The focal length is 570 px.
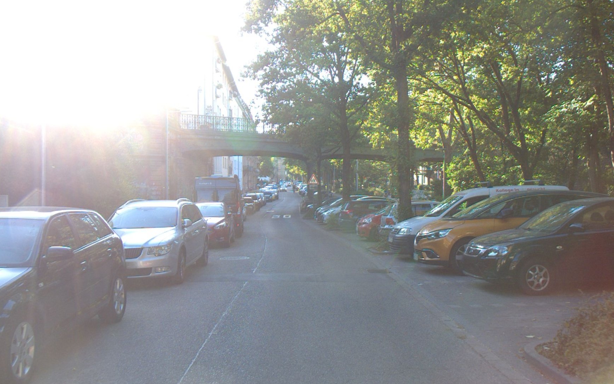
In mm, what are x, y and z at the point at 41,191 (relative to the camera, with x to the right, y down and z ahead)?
(-9056, -14, 19702)

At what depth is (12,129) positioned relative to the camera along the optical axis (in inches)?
777

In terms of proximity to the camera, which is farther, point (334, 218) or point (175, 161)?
point (175, 161)

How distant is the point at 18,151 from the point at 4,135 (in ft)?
2.14

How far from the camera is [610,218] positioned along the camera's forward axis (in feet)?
31.6

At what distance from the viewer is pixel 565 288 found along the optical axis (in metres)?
9.60

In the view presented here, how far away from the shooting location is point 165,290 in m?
9.77

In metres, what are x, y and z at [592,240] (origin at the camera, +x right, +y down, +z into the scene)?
(4.54, 0.73, 9.04)

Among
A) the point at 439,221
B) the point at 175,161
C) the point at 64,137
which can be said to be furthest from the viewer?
the point at 175,161

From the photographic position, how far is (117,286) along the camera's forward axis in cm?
708

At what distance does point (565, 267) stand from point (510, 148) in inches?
797

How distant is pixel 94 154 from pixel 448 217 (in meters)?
13.1

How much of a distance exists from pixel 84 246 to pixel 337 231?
846 inches

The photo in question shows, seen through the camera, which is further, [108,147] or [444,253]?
[108,147]

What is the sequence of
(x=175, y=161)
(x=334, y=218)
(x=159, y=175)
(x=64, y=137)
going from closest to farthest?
(x=64, y=137) < (x=334, y=218) < (x=159, y=175) < (x=175, y=161)

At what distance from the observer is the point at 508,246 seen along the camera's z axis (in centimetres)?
908

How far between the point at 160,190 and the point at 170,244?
30170 millimetres

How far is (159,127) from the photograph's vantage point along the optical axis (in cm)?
3905

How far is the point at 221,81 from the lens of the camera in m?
73.7

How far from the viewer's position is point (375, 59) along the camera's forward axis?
17.0 m

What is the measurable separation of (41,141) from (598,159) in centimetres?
5927

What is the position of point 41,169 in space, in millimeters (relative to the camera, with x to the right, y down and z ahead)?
(-9042, -723, 19651)

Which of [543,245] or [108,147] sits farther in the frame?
[108,147]
